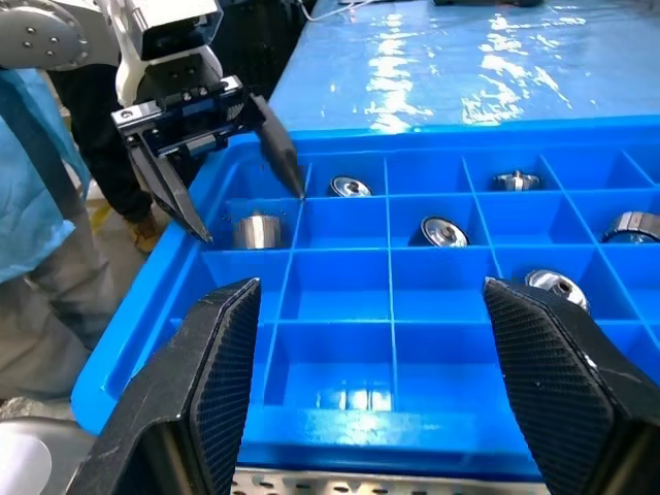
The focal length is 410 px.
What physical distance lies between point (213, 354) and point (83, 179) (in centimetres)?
84.8

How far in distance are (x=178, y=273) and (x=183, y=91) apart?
107mm

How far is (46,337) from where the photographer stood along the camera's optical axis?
31.36 inches

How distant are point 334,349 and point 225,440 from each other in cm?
13.4

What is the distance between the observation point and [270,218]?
0.254 m

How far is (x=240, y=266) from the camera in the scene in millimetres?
237

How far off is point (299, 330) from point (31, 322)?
31.04 inches

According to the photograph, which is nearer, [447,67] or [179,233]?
[179,233]

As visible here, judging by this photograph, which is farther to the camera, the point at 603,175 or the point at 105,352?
the point at 603,175

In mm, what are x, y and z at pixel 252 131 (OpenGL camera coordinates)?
(-50, 80, -275)

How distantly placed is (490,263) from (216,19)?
195mm

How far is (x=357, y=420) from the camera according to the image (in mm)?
139

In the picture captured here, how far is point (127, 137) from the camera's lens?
0.752 feet

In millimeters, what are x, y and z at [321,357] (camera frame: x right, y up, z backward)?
(-3, -54, -207)

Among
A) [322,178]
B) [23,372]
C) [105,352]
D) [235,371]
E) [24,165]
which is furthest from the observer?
[23,372]

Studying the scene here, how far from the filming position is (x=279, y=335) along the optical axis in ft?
0.651

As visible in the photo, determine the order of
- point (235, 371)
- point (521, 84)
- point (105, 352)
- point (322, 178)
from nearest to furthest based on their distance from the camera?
point (235, 371) < point (105, 352) < point (322, 178) < point (521, 84)

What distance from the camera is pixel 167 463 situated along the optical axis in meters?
0.060

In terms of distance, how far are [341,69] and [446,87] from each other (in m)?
0.154

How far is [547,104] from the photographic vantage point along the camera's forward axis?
430mm

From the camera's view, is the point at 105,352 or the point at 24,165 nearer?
the point at 105,352

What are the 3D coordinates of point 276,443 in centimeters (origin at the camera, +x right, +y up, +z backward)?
(-1.7, -6.6, -13.8)

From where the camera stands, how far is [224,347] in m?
0.074
